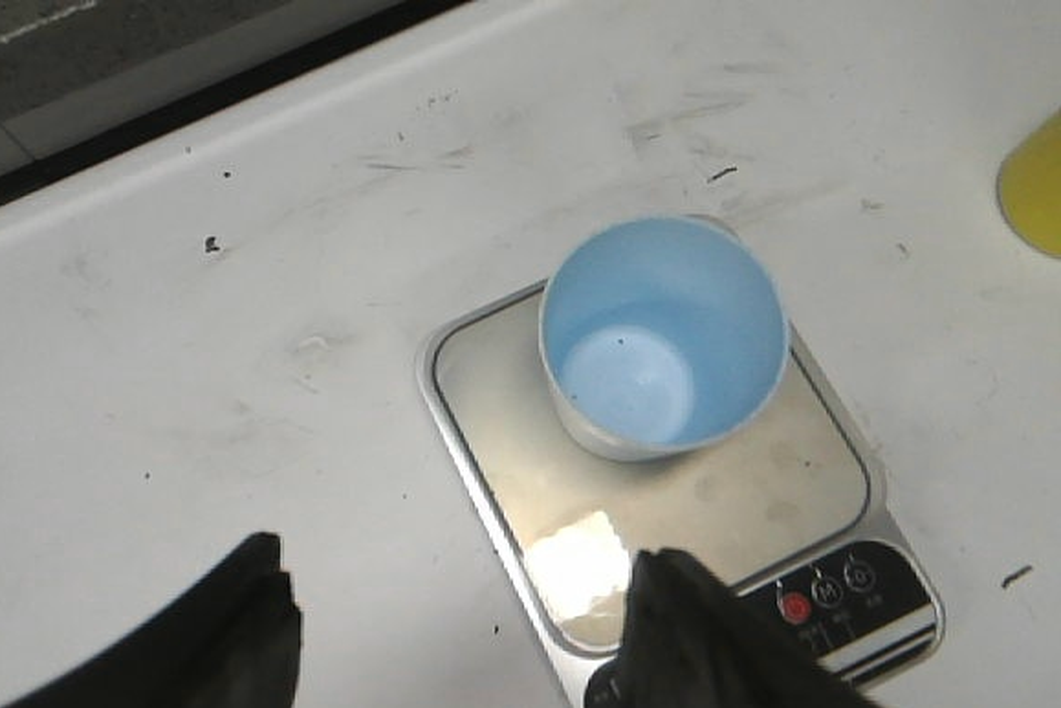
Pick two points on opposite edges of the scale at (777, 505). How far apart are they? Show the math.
Real span ≈ 14.6 cm
Opposite edges: (509, 574), (847, 415)
Span in the image = √((847 - 509)² + (574 - 415)²) = 374 px
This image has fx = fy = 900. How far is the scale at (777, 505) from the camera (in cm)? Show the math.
Depth = focal length × real span / span in the image = 900 × 14.6 / 374 = 35.1 cm
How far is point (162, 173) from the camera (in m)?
0.425
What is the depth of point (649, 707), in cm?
11.2
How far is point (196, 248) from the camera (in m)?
0.416
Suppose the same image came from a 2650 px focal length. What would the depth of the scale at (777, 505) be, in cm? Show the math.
Depth = focal length × real span / span in the image = 2650 × 14.6 / 374 = 103.4 cm
